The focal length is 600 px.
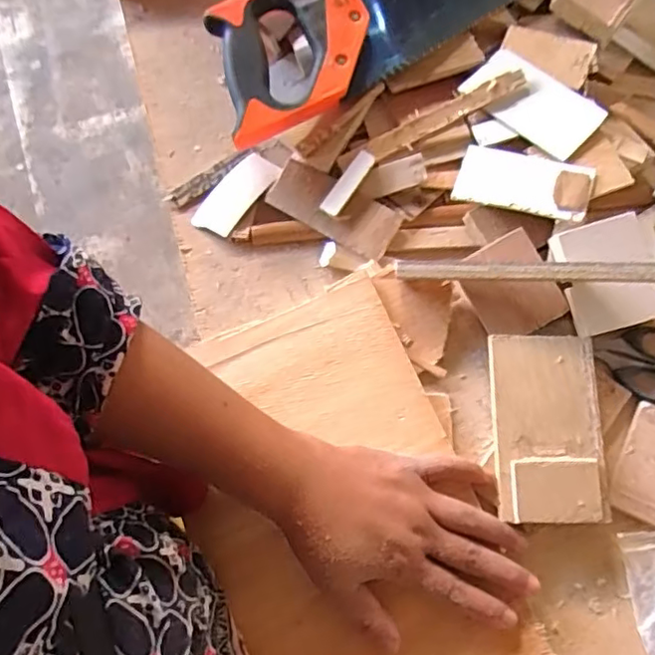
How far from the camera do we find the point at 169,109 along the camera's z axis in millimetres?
509

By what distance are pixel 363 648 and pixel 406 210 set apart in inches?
12.29

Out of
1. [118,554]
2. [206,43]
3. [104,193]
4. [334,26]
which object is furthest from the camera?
[104,193]

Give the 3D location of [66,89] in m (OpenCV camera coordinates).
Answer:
(-0.603, -0.551, 1.386)

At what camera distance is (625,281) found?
415 mm

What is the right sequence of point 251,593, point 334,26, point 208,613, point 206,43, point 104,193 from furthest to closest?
point 104,193 → point 206,43 → point 334,26 → point 251,593 → point 208,613

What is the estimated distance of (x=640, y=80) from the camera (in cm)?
49.2

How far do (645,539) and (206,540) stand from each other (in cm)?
29.5

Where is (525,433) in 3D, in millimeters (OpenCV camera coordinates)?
(136, 73, 413)

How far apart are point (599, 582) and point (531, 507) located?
7.3 cm

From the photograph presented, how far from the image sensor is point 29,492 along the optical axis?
0.236 metres

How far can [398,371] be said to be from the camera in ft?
1.432

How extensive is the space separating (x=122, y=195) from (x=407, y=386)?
108.5 cm

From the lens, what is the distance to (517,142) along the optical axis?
472 mm

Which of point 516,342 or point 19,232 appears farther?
point 516,342

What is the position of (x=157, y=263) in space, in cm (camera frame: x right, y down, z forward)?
(-37.2, -14.1, 131.5)

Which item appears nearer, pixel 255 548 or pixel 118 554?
pixel 118 554

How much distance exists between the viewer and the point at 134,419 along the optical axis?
13.41 inches

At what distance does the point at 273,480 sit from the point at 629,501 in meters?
0.242

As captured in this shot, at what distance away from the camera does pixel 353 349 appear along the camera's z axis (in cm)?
44.3

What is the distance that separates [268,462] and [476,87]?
333 mm

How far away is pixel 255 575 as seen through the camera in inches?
16.01

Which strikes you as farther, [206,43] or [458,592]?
[206,43]
